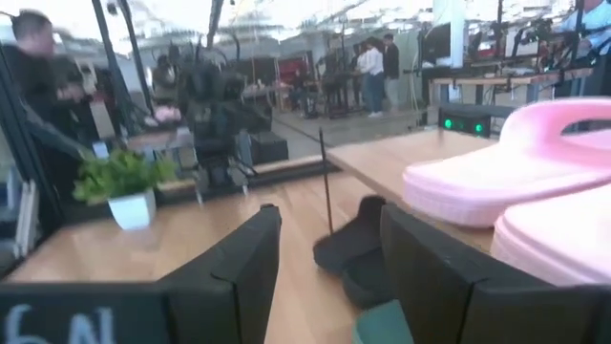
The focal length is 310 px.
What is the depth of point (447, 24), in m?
3.69
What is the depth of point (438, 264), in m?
0.07
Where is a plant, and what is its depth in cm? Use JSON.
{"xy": [119, 176], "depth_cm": 55.8}
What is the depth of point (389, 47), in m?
3.94
